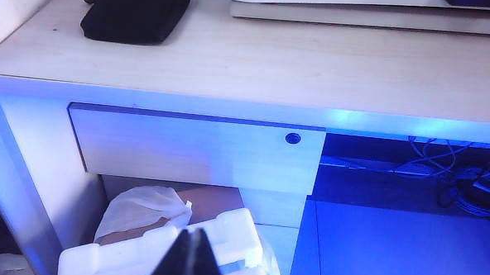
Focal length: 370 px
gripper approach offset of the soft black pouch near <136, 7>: 0.379 metres
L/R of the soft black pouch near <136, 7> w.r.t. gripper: left
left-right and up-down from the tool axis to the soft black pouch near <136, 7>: left 0.110 metres / down 0.052 metres
